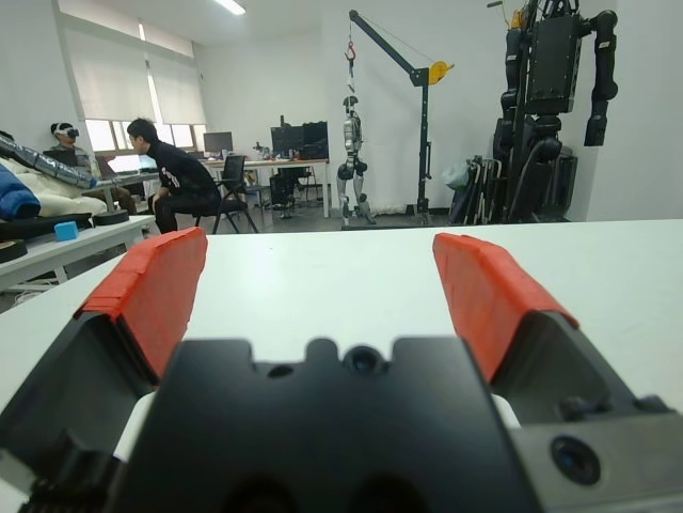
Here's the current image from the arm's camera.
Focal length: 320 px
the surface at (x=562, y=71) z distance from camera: 1.3 m
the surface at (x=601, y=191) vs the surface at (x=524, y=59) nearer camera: the surface at (x=524, y=59)
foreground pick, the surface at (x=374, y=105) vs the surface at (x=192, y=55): the surface at (x=374, y=105)
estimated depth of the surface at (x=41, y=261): 0.6 m
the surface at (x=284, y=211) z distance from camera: 3.9 m
